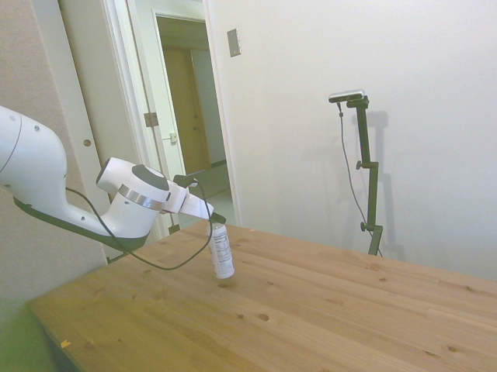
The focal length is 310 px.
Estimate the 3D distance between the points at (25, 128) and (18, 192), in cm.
10.1
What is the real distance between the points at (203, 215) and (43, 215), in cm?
32.9
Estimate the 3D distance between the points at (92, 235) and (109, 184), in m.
0.13
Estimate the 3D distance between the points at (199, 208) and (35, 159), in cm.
35.8
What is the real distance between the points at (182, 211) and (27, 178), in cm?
32.8
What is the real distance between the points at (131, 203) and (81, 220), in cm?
9.5
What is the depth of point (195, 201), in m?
0.73
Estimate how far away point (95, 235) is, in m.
0.58
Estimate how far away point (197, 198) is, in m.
0.73
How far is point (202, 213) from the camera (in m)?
0.74
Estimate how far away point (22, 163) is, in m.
0.44
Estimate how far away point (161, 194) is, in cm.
64.1
